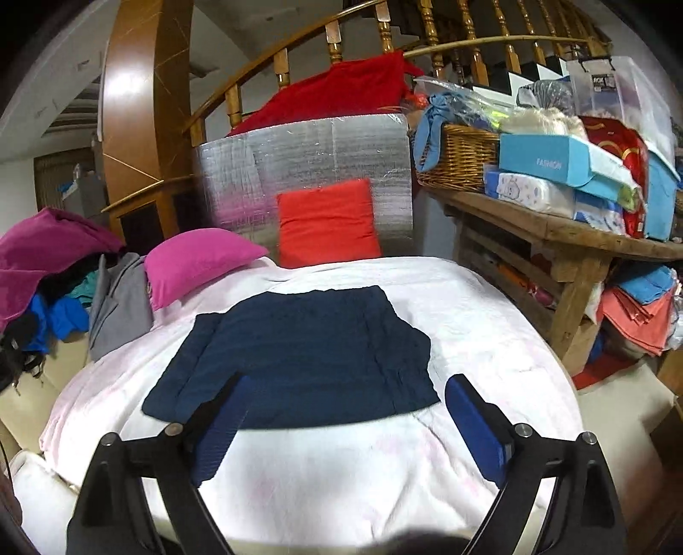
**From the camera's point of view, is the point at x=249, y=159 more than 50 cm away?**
Yep

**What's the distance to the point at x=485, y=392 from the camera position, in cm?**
Approximately 37.8 cm

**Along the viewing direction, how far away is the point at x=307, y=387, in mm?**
Approximately 363 mm

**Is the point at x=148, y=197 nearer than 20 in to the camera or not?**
Nope

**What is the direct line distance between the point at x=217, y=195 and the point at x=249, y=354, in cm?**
Approximately 99.7 cm

